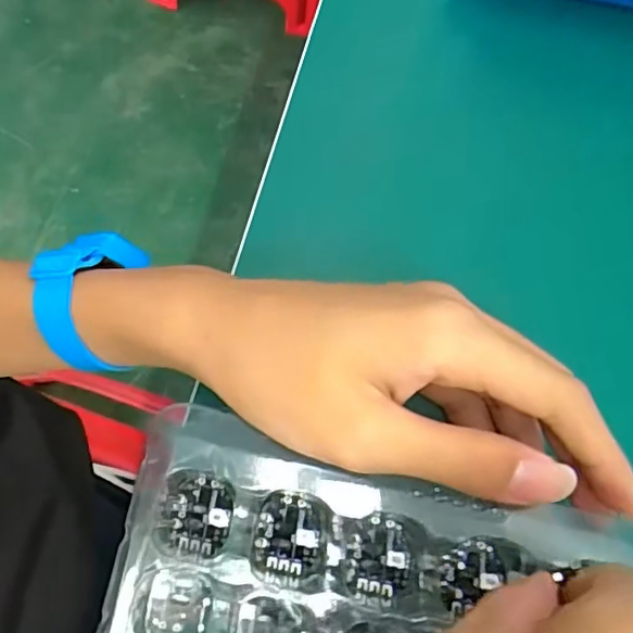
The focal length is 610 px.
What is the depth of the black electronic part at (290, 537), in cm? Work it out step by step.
Edge pixels: (286, 491), (286, 584)
Actual span ≈ 3.3 cm
Span in the image = 584 - 491 = 93 px
Depth = focal length · actual span / span in the image = 610 · 3.3 / 93 = 21.6 cm
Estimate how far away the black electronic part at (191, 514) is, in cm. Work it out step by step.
Edge pixels: (195, 470), (195, 558)
Actual span ≈ 3.1 cm
Span in the image = 558 - 470 = 88 px
Depth = focal length · actual span / span in the image = 610 · 3.1 / 88 = 21.5 cm
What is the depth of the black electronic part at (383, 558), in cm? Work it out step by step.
Edge pixels: (383, 513), (383, 604)
Actual span ≈ 3.1 cm
Span in the image = 604 - 513 = 91 px
Depth = focal length · actual span / span in the image = 610 · 3.1 / 91 = 20.8 cm
